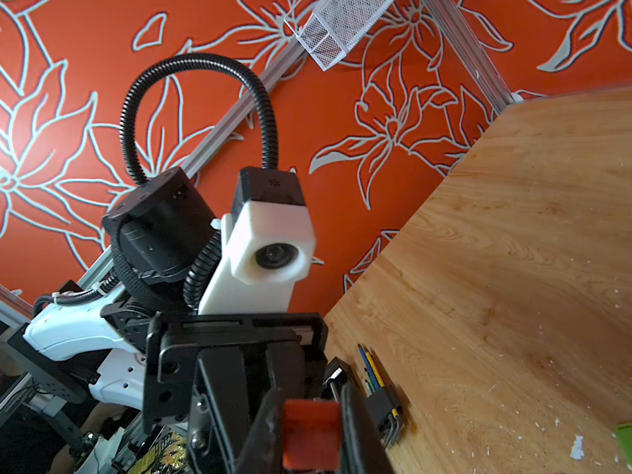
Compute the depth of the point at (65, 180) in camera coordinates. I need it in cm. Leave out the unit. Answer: 62.2
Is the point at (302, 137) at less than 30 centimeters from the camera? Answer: Nope
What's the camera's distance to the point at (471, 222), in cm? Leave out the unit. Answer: 59.4
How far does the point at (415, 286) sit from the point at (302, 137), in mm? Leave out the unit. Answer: 372
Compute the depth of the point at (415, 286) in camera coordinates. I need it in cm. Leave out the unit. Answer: 59.5
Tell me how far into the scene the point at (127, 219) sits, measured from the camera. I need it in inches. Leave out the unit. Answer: 8.3
